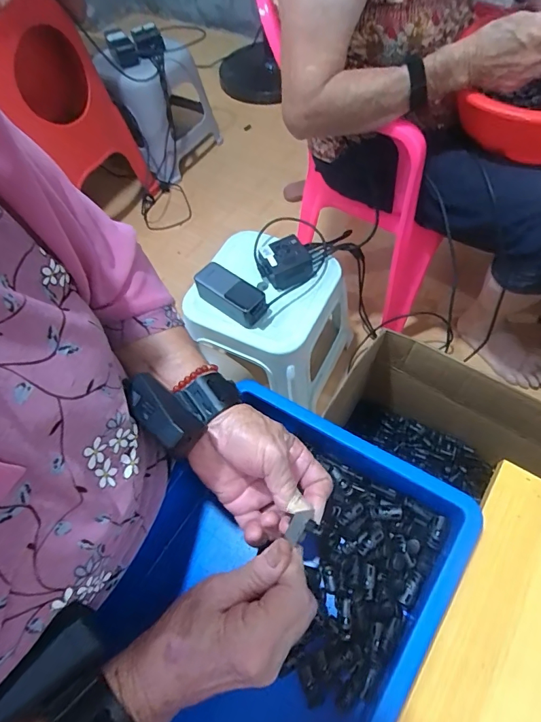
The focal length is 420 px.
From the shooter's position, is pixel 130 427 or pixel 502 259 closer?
pixel 130 427

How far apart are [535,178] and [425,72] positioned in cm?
21.2

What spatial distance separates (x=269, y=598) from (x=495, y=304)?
0.720m

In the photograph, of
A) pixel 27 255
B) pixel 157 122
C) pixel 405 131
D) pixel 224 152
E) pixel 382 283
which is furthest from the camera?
pixel 224 152

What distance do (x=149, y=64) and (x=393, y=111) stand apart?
3.044 feet

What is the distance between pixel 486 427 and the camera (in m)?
0.706

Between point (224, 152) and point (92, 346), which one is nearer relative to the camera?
point (92, 346)

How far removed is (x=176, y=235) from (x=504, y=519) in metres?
1.187

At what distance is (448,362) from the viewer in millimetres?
638

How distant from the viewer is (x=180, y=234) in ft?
4.218

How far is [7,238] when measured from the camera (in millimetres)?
238

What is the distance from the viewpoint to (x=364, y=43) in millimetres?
607

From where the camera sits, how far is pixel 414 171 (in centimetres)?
66.8

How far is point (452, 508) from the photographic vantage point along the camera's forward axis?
0.337 metres

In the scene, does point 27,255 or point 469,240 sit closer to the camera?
point 27,255

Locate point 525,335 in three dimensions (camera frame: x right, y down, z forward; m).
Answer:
(0.638, -0.064, 1.045)

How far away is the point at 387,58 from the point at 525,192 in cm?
28.0

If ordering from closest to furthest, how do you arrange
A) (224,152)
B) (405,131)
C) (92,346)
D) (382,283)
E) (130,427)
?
(92,346) → (130,427) → (405,131) → (382,283) → (224,152)

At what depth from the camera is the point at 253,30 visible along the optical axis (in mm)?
1811

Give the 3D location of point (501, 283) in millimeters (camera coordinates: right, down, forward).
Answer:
(391, -131, 707)

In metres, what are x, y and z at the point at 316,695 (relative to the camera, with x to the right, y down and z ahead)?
(0.035, 0.258, 0.322)

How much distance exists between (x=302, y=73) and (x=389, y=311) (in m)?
0.504

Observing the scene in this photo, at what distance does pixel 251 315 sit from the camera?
0.709 m
